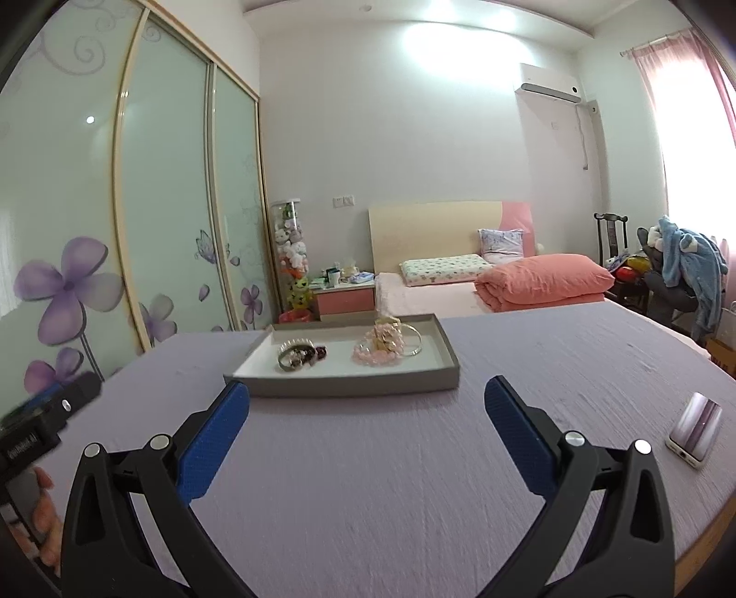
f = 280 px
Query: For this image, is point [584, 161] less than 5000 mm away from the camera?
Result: Yes
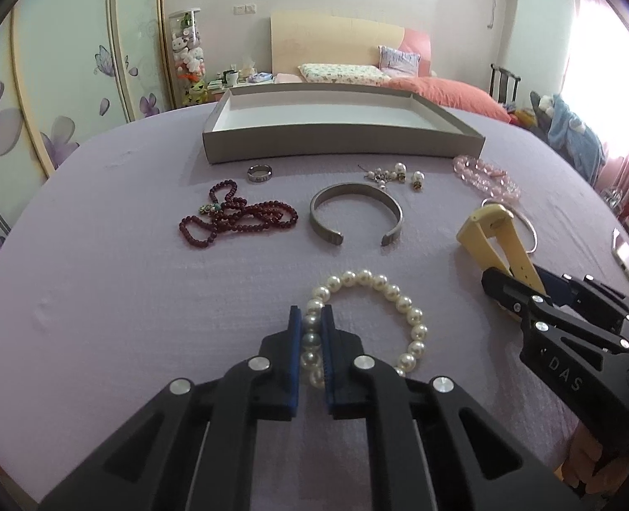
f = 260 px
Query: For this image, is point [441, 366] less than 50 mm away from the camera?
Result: No
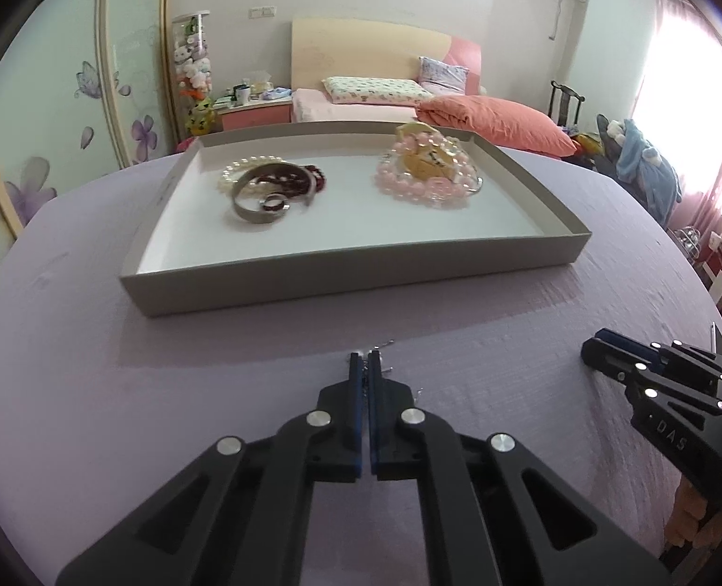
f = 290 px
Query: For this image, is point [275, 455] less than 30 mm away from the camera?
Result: No
